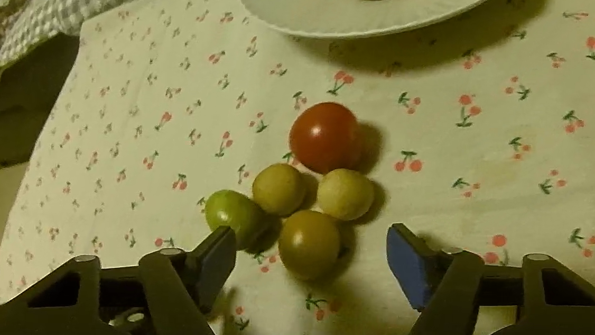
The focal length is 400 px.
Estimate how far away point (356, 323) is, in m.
0.163
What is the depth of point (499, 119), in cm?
18.5
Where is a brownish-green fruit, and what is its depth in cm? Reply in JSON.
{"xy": [310, 243], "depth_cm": 16.2}
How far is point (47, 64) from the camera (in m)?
0.601
